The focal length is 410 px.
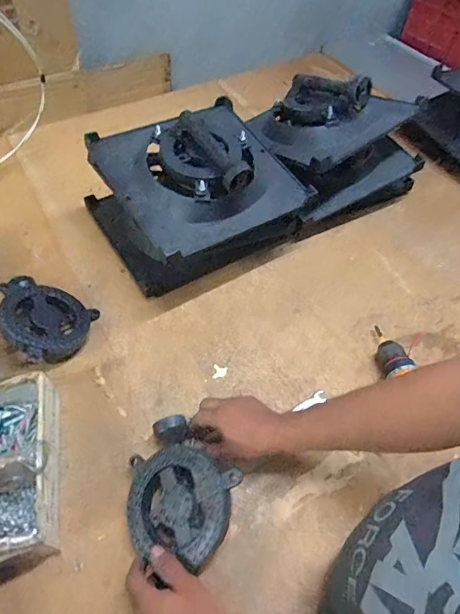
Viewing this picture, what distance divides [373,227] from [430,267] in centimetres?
14.2

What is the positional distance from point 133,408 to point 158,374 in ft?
0.220

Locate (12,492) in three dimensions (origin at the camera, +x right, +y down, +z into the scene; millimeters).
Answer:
(-282, 240, 538)

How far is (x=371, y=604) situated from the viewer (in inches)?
11.85

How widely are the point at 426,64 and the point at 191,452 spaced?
5.187ft

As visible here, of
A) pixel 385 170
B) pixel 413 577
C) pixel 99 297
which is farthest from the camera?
pixel 385 170

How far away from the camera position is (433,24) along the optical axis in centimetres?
133.5

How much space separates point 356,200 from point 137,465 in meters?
0.652

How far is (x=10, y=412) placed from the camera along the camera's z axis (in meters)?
0.595

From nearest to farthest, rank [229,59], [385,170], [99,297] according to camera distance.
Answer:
[99,297] → [385,170] → [229,59]

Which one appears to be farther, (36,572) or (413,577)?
(36,572)

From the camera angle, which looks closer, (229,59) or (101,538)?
(101,538)

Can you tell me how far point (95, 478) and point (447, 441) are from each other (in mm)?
438

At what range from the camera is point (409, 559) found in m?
0.296

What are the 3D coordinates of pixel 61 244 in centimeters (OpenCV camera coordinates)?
(-33.6, -12.4, 82.6)

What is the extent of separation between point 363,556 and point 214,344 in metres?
0.402

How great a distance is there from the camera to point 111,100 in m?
1.115

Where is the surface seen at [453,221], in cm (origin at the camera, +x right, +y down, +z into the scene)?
(49.3, -18.9, 91.4)

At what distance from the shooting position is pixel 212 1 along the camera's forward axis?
5.412 ft

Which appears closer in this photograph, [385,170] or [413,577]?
[413,577]

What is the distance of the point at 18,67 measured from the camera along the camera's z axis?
941 millimetres

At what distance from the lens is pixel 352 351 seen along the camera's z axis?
69.6 cm

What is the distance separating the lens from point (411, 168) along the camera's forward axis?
858mm
